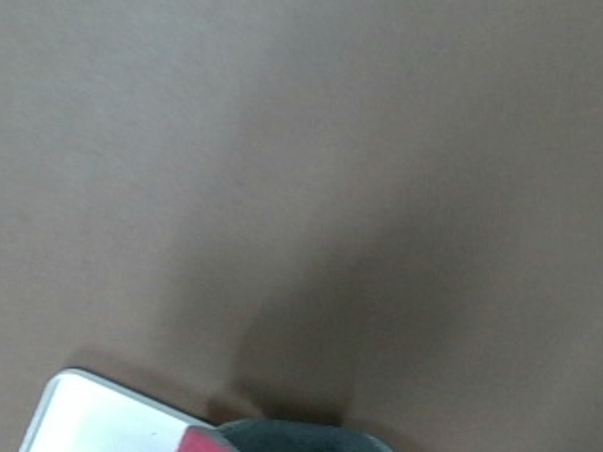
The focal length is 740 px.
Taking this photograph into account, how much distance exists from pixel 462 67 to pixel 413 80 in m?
0.020

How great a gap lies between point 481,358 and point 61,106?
0.690ft

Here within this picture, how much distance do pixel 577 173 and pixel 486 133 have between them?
0.140ft

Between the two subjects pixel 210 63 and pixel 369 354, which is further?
pixel 369 354

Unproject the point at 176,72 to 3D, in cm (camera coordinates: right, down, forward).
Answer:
(-5.1, -6.1, 30.2)

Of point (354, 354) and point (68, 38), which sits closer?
point (68, 38)

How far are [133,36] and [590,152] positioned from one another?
19.3 cm

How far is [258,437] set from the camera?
0.302 metres

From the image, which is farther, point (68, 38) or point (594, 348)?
point (594, 348)

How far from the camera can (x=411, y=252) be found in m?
0.321

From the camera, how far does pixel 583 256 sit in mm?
327

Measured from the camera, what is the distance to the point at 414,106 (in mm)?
312

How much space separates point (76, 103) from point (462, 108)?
157 mm

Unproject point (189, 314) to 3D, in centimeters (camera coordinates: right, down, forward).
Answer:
(-4.9, 3.9, 31.6)

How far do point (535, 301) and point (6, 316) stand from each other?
0.232 m

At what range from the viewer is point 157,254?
311 millimetres

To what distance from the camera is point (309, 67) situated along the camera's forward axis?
1.004ft

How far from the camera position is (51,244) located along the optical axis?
0.307 m

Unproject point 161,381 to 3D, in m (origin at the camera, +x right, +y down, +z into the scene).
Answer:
(-0.063, 0.069, 0.319)

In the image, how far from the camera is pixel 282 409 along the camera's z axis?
32.6cm

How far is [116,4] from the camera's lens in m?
0.296
